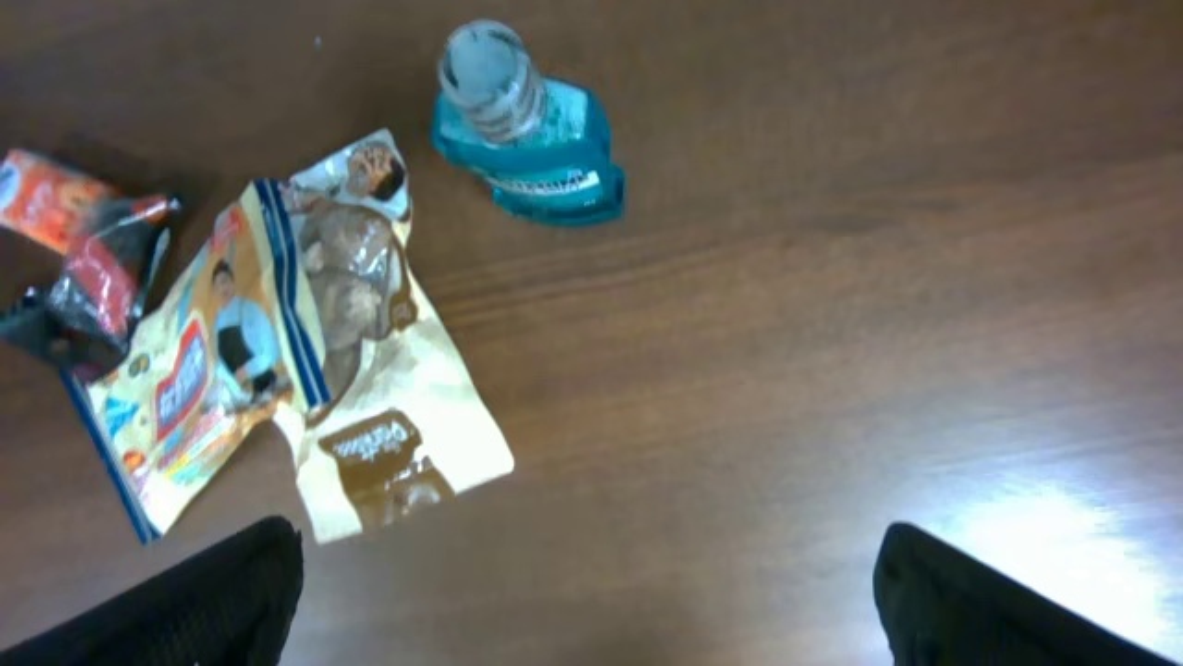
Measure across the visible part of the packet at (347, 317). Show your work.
True size ≈ 21.9 cm
Endpoints: (295, 175), (417, 507)
Size in the image = √((417 − 295)² + (507 − 175)²) = 354 px
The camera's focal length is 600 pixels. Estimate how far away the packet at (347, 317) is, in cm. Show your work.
Depth = focal length × true size ÷ size in the image = 600 × 21.9 ÷ 354 = 37.1 cm
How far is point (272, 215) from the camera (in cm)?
33.9
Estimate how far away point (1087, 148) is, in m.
0.333
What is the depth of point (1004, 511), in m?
0.335
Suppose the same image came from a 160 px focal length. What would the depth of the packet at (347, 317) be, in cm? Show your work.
Depth = focal length × true size ÷ size in the image = 160 × 21.9 ÷ 354 = 9.9 cm
